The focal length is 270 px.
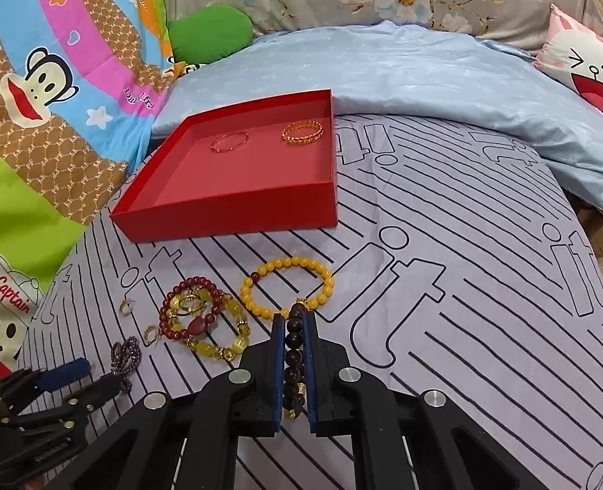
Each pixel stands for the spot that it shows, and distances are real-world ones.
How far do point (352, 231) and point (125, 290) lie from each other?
0.235 metres

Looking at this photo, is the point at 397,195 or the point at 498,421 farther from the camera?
the point at 397,195

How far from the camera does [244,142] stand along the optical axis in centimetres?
38.3

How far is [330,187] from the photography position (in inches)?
8.18

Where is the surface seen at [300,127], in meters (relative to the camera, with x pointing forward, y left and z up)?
(0.381, 0.001, 0.174)

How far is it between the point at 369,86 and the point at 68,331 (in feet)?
1.781

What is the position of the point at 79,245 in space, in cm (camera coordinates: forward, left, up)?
(31.3, 33.1, 0.3)

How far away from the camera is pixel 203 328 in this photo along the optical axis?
0.621 ft

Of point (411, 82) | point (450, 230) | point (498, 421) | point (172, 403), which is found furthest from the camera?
point (411, 82)

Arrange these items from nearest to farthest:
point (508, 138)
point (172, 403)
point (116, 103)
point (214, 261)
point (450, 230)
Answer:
1. point (172, 403)
2. point (450, 230)
3. point (214, 261)
4. point (508, 138)
5. point (116, 103)

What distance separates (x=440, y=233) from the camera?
0.717ft

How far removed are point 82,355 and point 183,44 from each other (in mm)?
1025

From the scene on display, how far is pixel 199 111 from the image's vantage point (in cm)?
42.9

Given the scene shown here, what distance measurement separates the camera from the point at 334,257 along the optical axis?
224 mm

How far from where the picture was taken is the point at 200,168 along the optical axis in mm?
363

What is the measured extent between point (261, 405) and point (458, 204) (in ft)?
0.826

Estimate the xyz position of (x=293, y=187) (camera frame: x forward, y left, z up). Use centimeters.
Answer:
(20.9, 0.6, 4.5)

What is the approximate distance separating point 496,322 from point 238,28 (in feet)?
3.887

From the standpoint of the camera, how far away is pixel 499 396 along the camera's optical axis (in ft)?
0.411

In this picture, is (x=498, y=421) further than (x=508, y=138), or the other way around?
(x=508, y=138)

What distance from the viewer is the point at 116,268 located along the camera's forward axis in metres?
0.265

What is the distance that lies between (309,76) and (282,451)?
1.817ft

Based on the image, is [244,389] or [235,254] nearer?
[244,389]
